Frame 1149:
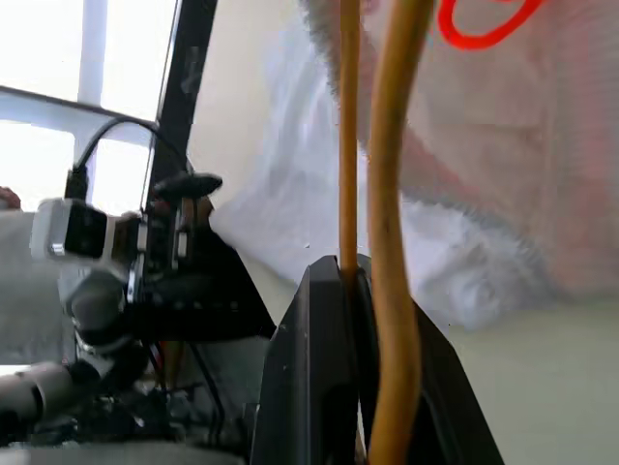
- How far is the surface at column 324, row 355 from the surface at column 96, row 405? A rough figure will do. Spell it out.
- forty-seven centimetres
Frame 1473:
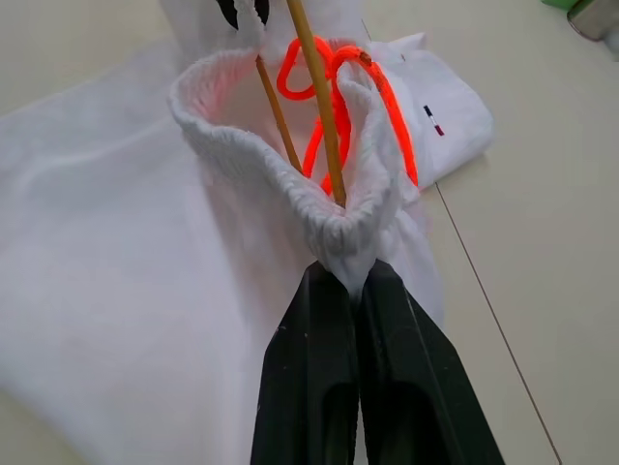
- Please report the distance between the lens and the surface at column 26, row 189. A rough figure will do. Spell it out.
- twenty-one centimetres
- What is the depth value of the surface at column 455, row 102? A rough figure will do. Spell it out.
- thirty-four centimetres
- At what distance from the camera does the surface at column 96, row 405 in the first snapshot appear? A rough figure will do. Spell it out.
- forty-two centimetres
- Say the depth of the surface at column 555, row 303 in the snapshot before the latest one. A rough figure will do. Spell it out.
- fifteen centimetres
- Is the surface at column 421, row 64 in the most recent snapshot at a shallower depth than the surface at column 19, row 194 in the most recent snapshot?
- nope
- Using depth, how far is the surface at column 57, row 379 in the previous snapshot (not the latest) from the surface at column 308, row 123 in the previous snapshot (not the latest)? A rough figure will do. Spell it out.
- thirty-seven centimetres
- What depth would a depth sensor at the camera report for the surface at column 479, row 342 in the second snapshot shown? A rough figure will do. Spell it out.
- twenty-six centimetres
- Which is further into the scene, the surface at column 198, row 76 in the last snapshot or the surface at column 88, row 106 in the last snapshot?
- the surface at column 88, row 106 in the last snapshot
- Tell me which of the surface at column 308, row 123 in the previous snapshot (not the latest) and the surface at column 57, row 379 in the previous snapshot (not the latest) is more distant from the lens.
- the surface at column 57, row 379 in the previous snapshot (not the latest)
